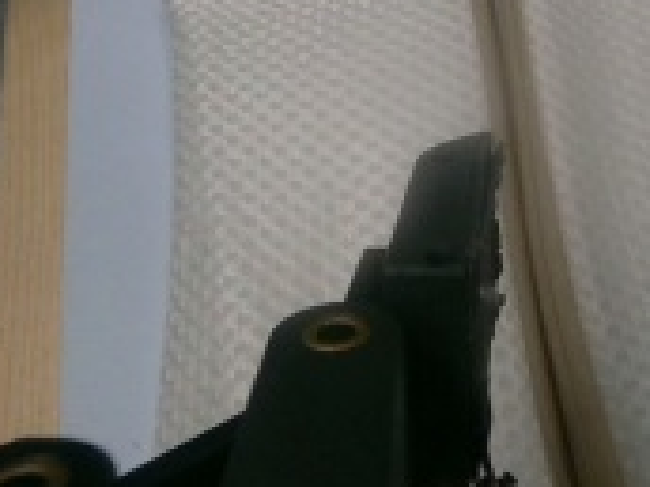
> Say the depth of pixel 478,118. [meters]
0.169 meters
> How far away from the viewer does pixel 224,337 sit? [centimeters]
16.5 centimeters
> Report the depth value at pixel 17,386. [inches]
7.8 inches
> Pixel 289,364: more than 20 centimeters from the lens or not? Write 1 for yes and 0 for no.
0
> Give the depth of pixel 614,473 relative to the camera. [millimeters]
138 millimeters
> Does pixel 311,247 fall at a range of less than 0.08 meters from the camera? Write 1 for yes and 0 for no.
0
